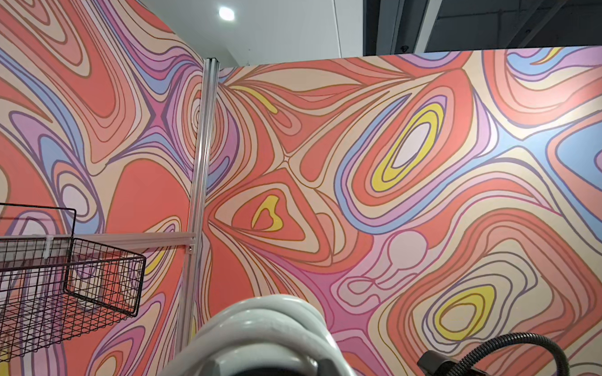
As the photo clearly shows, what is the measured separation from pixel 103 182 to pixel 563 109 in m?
0.994

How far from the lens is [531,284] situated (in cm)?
71.5

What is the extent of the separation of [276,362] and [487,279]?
0.780m

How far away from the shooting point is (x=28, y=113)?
1.408ft

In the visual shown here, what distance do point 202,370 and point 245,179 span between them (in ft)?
2.617

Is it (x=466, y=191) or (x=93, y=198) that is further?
(x=466, y=191)

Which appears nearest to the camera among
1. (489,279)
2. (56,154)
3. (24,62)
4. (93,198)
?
(24,62)

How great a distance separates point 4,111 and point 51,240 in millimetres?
189

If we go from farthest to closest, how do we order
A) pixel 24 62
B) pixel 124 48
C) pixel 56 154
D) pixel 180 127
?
pixel 180 127
pixel 124 48
pixel 56 154
pixel 24 62

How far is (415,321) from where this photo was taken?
73.9 centimetres

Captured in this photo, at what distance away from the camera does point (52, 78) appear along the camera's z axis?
1.533ft

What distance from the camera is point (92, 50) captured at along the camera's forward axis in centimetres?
54.1

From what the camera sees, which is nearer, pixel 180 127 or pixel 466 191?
pixel 466 191

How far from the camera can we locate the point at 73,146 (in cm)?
50.3

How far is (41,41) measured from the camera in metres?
0.450

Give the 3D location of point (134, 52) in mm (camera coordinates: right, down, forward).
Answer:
(-369, -278, 642)

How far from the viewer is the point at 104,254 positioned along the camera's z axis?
22.03 inches

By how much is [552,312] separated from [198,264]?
86.0cm

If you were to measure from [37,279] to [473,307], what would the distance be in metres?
0.880

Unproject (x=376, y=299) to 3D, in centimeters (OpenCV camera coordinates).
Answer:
(18.1, 26.1, 75.7)

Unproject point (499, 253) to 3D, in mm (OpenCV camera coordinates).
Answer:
(439, 141, 730)

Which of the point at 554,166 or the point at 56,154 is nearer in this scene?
the point at 56,154

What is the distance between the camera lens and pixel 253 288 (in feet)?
2.681
